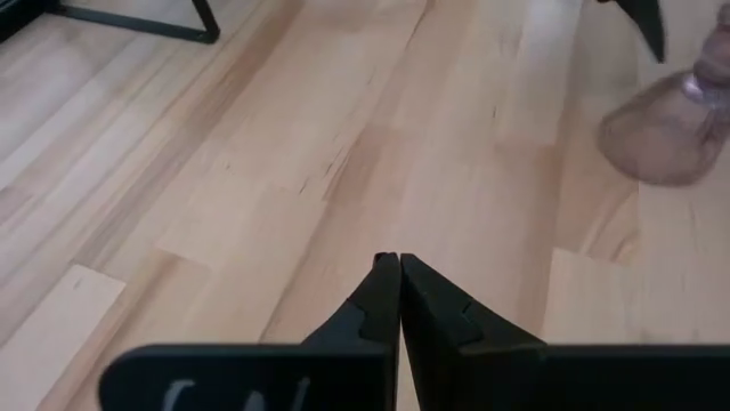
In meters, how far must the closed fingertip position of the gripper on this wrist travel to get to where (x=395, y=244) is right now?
0.12

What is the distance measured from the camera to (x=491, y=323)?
65 mm

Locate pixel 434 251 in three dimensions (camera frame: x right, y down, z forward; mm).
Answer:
(39, 25, 220)

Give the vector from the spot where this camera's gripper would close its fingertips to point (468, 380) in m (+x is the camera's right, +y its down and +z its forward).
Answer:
(0.005, 0.006, -0.055)

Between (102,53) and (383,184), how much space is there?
0.31m

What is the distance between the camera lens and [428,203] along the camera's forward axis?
238 millimetres

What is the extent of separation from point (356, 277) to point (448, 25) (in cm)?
25.3

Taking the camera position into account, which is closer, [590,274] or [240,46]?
[590,274]

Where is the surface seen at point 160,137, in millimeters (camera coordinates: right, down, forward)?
(-160, -55, 282)

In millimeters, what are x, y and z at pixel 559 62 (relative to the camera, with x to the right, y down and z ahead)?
(157, -121, 301)

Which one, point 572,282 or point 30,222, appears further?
point 30,222

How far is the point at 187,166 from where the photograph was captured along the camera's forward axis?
0.27 m

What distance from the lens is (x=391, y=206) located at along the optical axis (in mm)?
238

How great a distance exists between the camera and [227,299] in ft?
0.69

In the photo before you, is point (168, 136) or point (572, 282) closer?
point (572, 282)

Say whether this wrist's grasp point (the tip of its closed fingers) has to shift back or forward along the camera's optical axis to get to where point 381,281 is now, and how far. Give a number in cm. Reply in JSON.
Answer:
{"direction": "back", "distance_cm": 2.5}

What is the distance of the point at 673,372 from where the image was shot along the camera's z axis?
0.04 meters

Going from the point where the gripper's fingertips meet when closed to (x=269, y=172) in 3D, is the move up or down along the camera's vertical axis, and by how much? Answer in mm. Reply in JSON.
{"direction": "up", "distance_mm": 44}

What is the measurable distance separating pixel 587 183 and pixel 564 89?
0.291 feet

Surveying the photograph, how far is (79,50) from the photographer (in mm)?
349

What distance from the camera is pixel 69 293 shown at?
21.9cm

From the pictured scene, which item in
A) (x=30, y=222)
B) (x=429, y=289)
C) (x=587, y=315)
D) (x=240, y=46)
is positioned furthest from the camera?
(x=240, y=46)

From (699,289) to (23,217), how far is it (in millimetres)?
422

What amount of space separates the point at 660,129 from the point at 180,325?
0.31 meters

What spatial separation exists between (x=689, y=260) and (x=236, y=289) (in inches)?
10.25

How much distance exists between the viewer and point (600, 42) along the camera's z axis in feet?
1.02

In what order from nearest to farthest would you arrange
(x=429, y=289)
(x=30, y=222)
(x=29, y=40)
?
(x=429, y=289), (x=30, y=222), (x=29, y=40)
